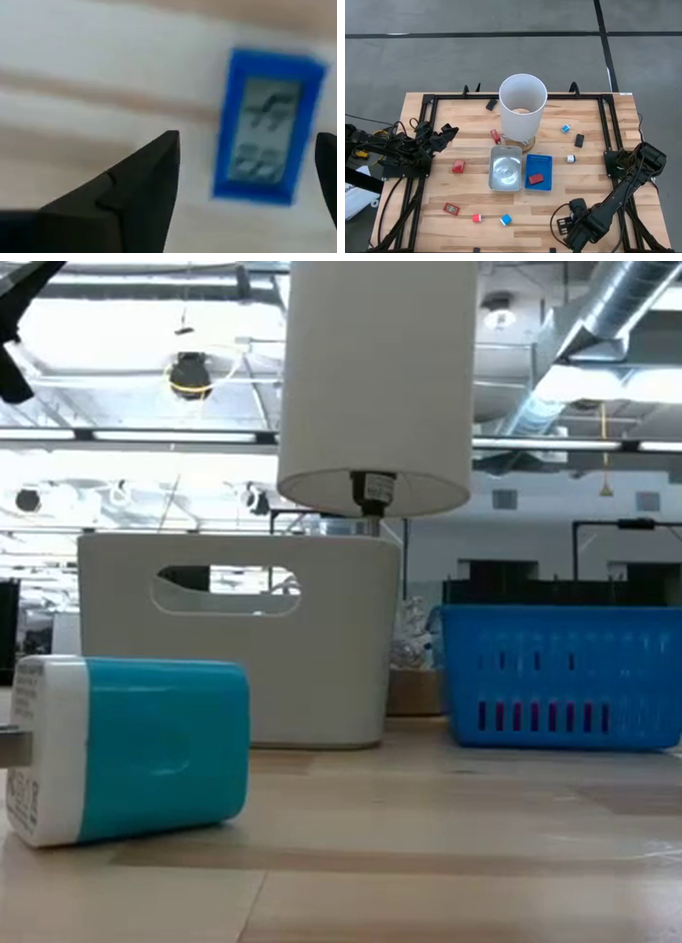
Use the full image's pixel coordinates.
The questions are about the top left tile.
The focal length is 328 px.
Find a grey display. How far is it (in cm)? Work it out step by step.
Pixel: (267, 127)
Opposite edges: (239, 125), (290, 135)
Size in pixels = √((290 - 239)² + (135 - 125)²) = 52 px
True size ≈ 2.1 cm
Distance = focal length · true size / size in pixels = 328 · 2.1 / 52 = 13.2 cm
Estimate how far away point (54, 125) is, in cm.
13.7
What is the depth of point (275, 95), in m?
0.12
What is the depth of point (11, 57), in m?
0.13
